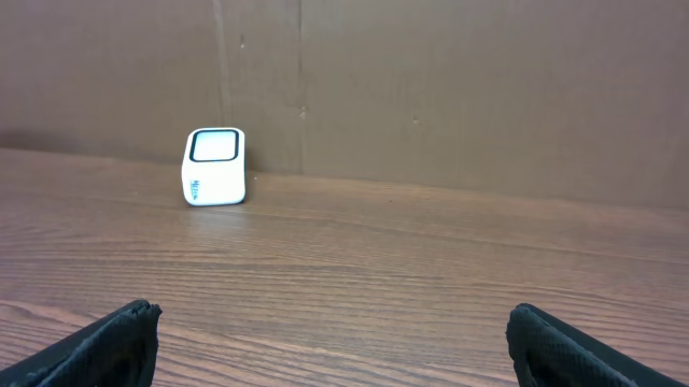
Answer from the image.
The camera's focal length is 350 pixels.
**Question:** Give me the range from the camera to the spot at pixel <502, 210>.
**Answer:** 55 cm.

**Question:** Quick sanity check: the spot at pixel <287, 371> more than 40 cm out from the camera? (Y/N)
**Answer:** N.

**Question:** Report the depth value at the spot at pixel <418, 127>.
**Answer:** 58 cm.

